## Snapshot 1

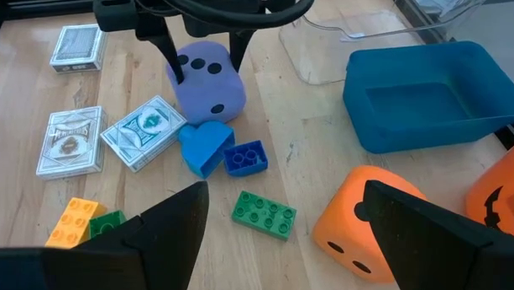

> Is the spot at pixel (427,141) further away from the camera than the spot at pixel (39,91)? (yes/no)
no
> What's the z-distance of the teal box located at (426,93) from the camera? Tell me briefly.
The depth is 39.8 centimetres.
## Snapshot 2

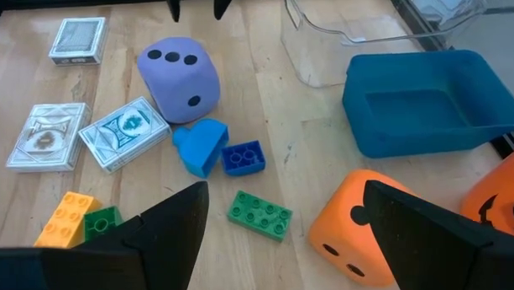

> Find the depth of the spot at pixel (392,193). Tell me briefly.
Estimated at 8.9 centimetres.
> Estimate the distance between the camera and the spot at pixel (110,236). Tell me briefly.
Maybe 6.2 centimetres.
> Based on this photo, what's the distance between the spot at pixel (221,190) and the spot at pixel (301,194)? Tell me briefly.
About 9.4 centimetres apart.
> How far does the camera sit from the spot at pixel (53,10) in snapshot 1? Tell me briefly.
48.9 centimetres from the camera.
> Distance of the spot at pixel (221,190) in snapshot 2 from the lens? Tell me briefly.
It's 31.9 centimetres away.
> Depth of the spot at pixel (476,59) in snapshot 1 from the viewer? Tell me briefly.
Looks like 35.8 centimetres.
